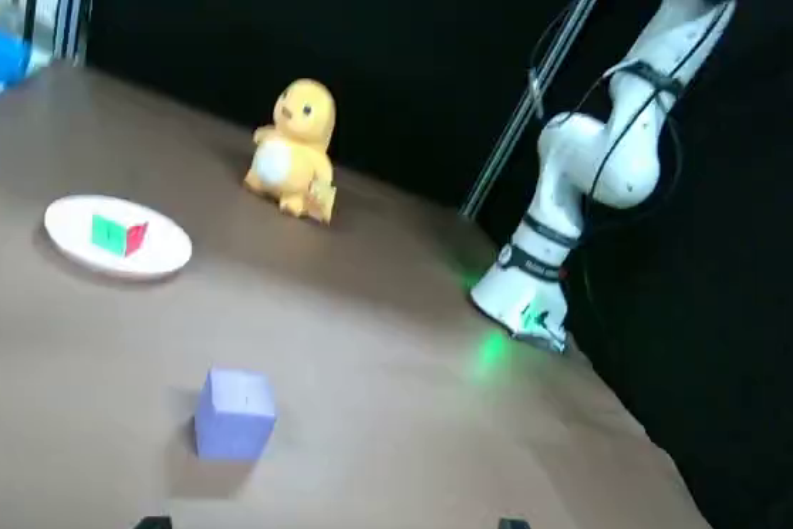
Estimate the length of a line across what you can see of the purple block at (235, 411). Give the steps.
Physical size ≈ 8.5 cm
Opposite edges: (233, 458), (237, 370)
Apparent size = √((237 - 233)² + (458 - 370)²) = 88 px
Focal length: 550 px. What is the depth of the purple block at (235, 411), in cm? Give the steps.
Depth = focal length × physical size / apparent size = 550 × 8.5 / 88 = 53.1 cm
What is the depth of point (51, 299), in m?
0.607
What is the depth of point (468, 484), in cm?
66.2
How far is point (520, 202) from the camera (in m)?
1.520
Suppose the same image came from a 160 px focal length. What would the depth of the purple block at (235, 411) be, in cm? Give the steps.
Depth = focal length × physical size / apparent size = 160 × 8.5 / 88 = 15.5 cm
